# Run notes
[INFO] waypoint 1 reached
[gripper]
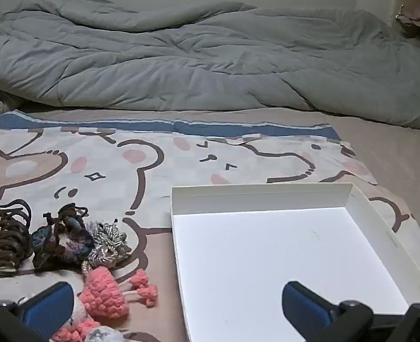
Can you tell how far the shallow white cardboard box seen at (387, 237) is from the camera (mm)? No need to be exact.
About 434 mm
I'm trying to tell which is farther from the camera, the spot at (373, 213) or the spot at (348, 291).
The spot at (373, 213)
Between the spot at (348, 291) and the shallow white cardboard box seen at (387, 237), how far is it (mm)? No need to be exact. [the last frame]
About 114 mm
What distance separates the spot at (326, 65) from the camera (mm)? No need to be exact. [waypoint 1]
About 989 mm
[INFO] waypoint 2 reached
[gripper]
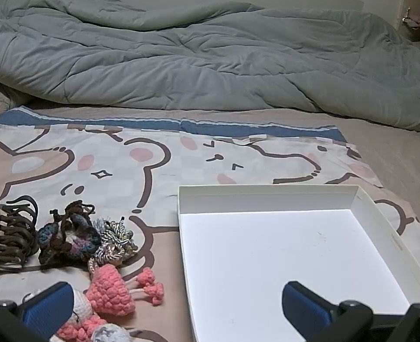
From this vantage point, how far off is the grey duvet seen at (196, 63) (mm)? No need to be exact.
About 887 mm
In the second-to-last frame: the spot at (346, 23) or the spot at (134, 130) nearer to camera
The spot at (134, 130)
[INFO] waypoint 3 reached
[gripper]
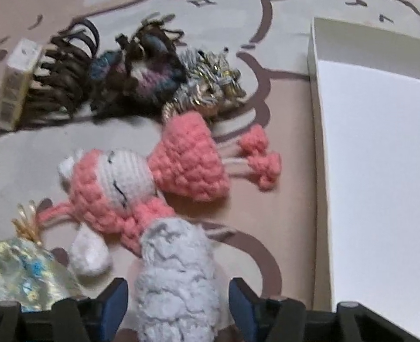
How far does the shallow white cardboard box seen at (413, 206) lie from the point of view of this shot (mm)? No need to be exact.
About 211 mm
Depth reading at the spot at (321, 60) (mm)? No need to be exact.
About 301 mm
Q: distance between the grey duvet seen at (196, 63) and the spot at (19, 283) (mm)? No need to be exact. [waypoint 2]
About 736 mm
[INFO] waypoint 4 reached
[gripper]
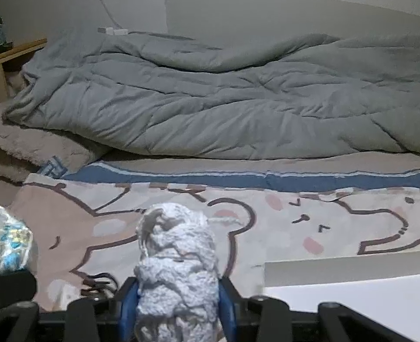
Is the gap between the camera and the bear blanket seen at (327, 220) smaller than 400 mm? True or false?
False
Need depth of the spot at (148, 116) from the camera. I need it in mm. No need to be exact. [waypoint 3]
About 268 mm
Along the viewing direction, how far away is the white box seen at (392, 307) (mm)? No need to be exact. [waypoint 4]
About 388 mm
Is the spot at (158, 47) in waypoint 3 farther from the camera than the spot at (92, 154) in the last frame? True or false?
False
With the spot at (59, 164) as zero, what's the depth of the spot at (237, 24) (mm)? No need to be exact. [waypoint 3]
About 113 mm
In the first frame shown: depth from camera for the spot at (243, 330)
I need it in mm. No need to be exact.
About 330 mm
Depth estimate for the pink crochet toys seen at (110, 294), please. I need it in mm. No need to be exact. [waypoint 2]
About 303 mm
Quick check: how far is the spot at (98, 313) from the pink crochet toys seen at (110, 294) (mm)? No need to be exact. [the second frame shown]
About 44 mm
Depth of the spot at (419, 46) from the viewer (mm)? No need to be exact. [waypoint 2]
About 1261 mm
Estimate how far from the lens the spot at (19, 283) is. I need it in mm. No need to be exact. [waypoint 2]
About 334 mm
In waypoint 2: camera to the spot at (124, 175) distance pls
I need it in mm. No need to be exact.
About 550 mm
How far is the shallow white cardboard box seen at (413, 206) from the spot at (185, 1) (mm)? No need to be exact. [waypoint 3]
About 346 mm
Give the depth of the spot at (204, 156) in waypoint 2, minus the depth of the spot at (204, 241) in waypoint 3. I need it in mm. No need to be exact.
485 mm
